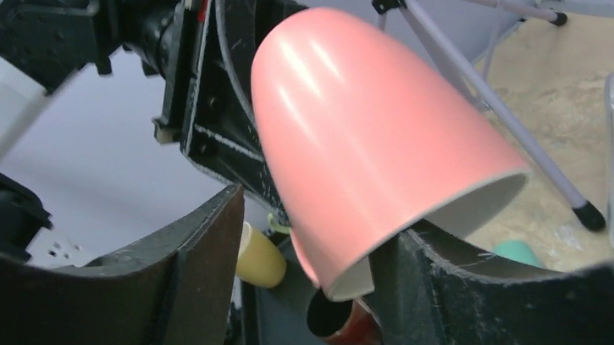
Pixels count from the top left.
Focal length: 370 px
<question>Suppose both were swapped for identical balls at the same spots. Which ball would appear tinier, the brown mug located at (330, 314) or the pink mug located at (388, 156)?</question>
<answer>the brown mug</answer>
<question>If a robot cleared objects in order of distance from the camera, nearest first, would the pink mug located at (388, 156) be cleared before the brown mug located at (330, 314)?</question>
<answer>yes</answer>
